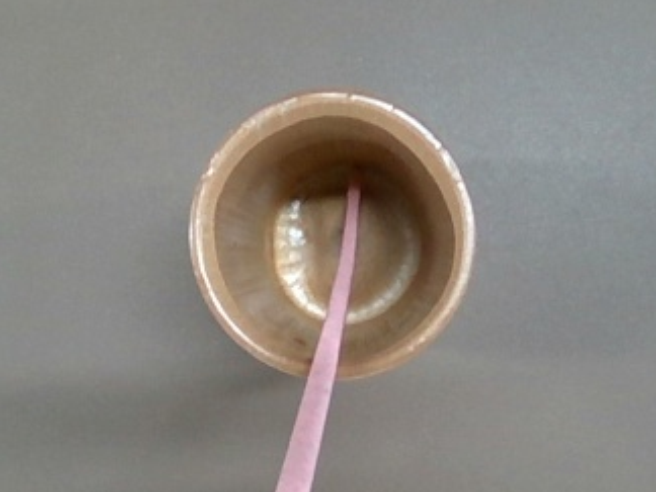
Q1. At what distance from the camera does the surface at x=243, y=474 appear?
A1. About 345 mm

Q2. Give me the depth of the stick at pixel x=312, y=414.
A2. About 189 mm

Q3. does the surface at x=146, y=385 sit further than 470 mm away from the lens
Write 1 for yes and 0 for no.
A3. 0

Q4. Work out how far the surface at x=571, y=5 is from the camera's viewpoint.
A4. About 339 mm

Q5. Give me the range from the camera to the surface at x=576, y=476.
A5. About 336 mm

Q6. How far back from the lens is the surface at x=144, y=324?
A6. About 349 mm

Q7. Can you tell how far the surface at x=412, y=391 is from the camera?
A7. About 341 mm

